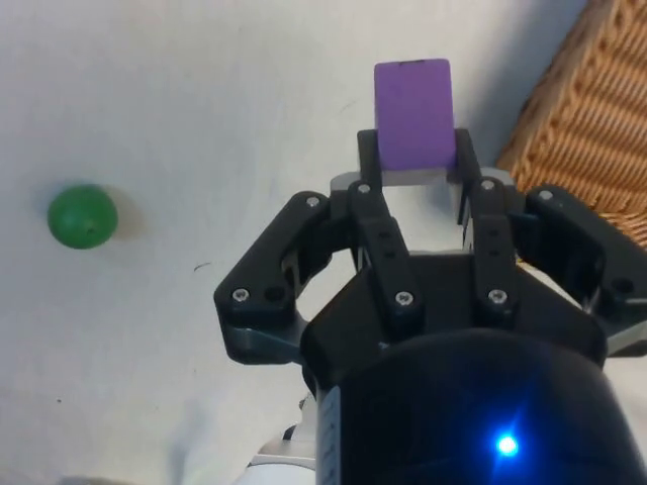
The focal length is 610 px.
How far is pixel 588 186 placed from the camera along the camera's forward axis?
0.444m

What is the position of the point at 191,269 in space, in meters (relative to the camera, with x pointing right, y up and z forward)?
(-0.106, -0.013, 0.488)

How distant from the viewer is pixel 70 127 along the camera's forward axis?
40.7cm

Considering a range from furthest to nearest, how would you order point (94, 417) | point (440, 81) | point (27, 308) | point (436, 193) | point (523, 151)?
point (94, 417)
point (27, 308)
point (436, 193)
point (523, 151)
point (440, 81)

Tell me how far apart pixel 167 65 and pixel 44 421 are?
388mm

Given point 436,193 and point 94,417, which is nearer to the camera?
point 436,193

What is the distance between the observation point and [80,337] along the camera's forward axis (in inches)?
20.80

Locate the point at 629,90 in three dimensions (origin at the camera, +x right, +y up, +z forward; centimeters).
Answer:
(19.5, 10.5, 39.8)

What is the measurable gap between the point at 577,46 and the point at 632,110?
0.086 m

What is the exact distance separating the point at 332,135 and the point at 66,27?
0.175m

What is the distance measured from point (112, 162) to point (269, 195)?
0.110 meters

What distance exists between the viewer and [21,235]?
459mm

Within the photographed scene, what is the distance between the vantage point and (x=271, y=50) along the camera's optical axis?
0.383 metres

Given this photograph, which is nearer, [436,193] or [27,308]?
[436,193]

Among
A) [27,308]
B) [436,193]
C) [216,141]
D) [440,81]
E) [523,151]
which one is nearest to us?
[440,81]

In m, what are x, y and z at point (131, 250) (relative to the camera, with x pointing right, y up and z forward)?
(-0.148, 0.002, 0.473)

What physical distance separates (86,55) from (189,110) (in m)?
0.068

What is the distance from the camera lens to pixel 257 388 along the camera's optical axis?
0.583 m

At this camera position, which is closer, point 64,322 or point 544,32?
point 544,32

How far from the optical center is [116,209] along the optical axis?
447 mm

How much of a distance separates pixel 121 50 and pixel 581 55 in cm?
26.6

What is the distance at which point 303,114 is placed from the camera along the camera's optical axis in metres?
0.411

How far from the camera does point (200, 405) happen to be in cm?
59.4
